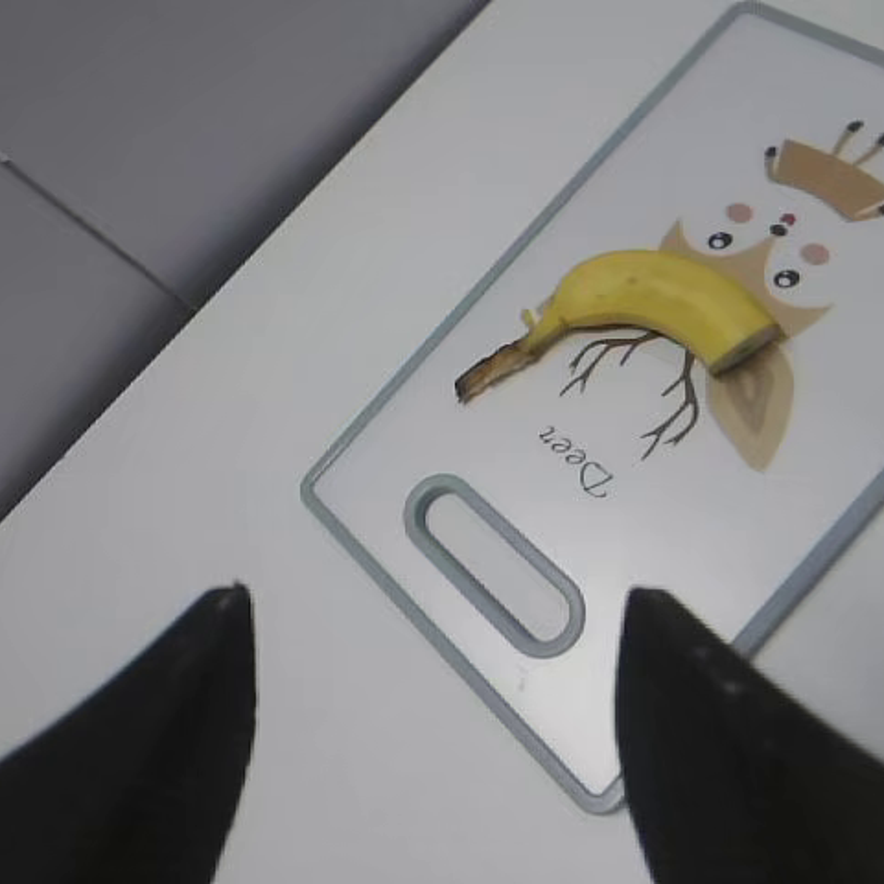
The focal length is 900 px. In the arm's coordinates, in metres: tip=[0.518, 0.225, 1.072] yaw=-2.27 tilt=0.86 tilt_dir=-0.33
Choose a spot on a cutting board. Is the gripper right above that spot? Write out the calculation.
Cutting board: pixel (853, 238)
Where the gripper would land: (707, 778)
Gap right in the picture: about 0.097 m
Gap up in the picture: about 0.237 m
Picture right, in the arm's axes = (cos(yaw), sin(yaw)) = (cos(-2.27), sin(-2.27)) = (-0.644, -0.765)
Picture up, in the arm's axes = (-sin(yaw), cos(yaw)) = (0.765, -0.644)
Move = gap right * picture right + gap up * picture up = 0.097 * (-0.644, -0.765) + 0.237 * (0.765, -0.644) = (0.119, -0.227) m
Target = tip + move = (0.518, 0.225) + (0.119, -0.227) = (0.637, -0.002) m
Length of the move = sqrt(0.119^2 + (-0.227)^2) = 0.256 m
Lined up (within 0.02 m)? 0.256 >= 0.02, so no
